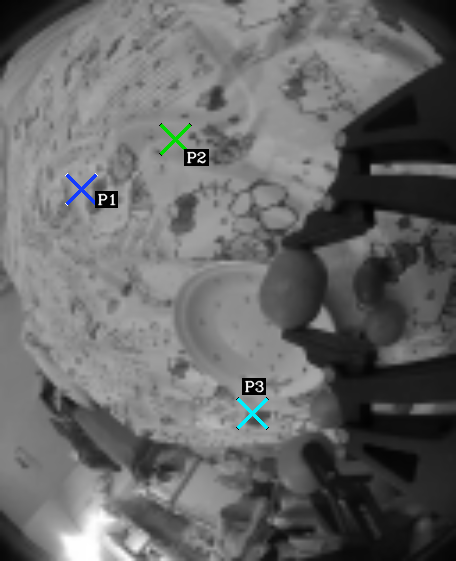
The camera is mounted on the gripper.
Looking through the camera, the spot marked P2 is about 0.18 m away.
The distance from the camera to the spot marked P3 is 0.31 m.
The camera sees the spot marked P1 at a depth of 0.25 m.
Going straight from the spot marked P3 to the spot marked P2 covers 0.39 m.
